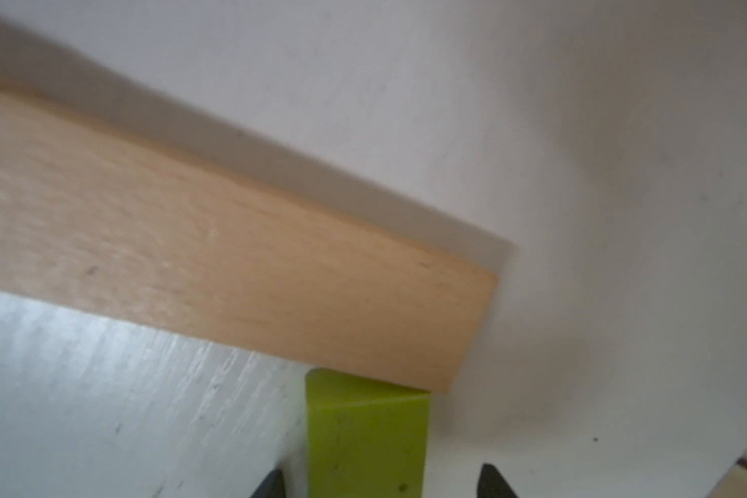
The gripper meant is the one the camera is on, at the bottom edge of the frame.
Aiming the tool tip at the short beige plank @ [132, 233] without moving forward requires 4.3 centimetres left and 7.0 centimetres up.
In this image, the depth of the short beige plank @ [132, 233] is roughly 6.1 centimetres.
